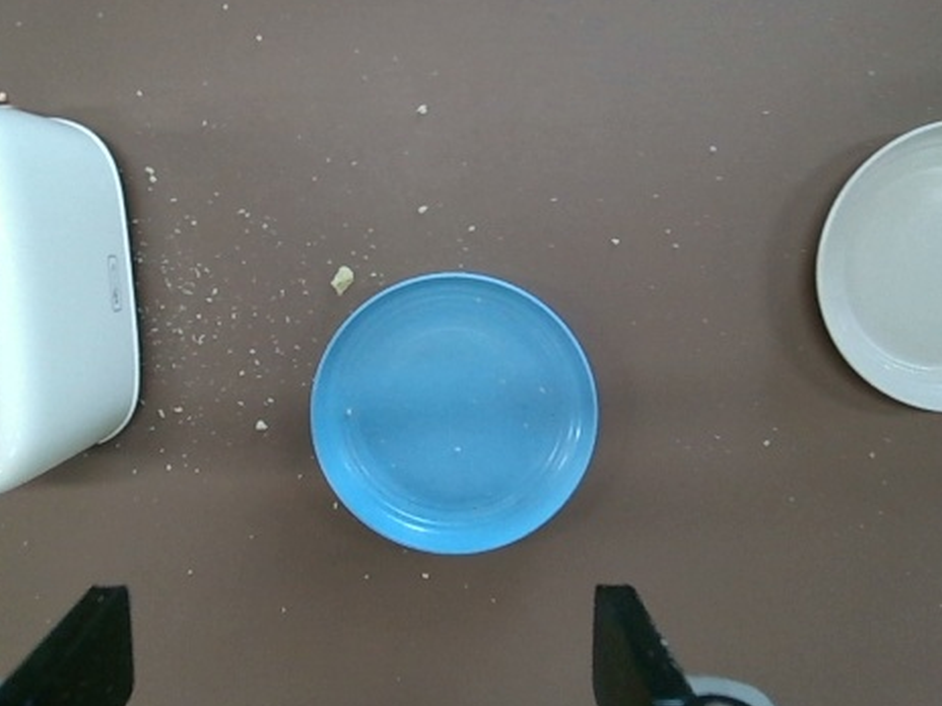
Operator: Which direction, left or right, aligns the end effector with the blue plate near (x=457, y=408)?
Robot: right
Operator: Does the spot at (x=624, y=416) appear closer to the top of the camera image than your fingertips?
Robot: yes
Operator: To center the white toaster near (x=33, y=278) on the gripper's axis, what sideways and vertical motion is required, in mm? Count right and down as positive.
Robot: [-196, -53]
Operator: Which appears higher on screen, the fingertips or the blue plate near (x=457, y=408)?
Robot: the blue plate near (x=457, y=408)
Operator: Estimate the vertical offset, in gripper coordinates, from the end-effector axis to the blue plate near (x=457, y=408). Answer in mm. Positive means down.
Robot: 46
